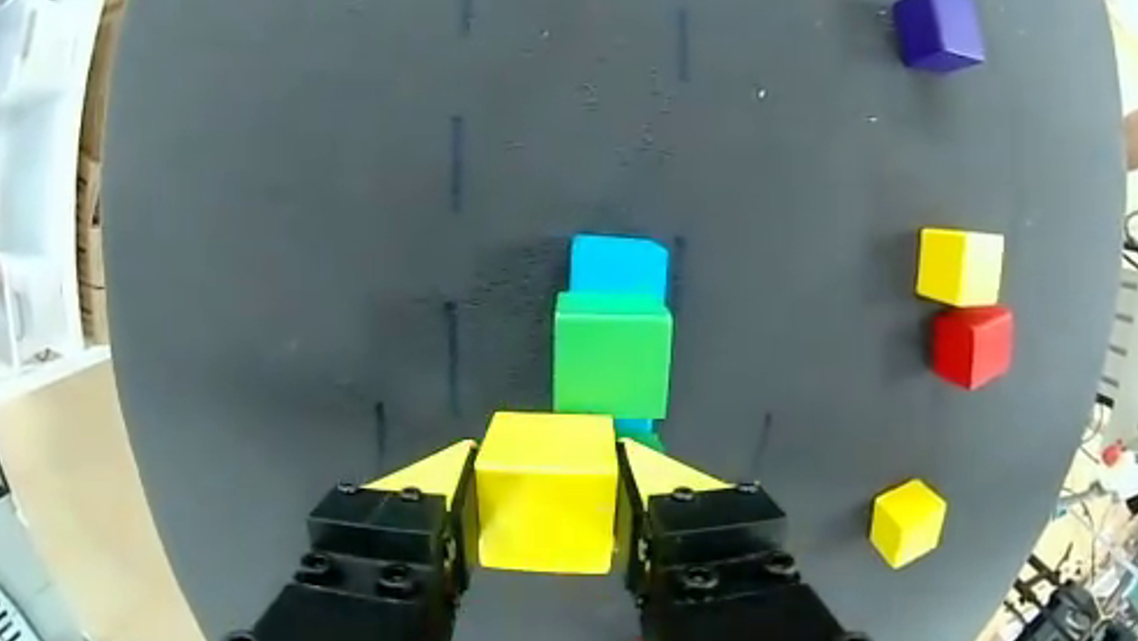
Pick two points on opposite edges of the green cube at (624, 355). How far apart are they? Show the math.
Real size ~ 3.0 cm
Edges: (556, 352), (669, 357)
Size in the image = sqrt((669 - 556)**2 + (357 - 352)**2) = 113 px
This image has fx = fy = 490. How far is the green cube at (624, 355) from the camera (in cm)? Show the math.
Distance from the camera = focal length * real size / size in the image = 490 * 3.0 / 113 = 13.0 cm
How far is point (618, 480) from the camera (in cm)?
9.6
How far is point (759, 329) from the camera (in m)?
0.179
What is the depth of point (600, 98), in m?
0.172
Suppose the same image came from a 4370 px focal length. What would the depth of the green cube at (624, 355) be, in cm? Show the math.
Distance from the camera = focal length * real size / size in the image = 4370 * 3.0 / 113 = 116.0 cm
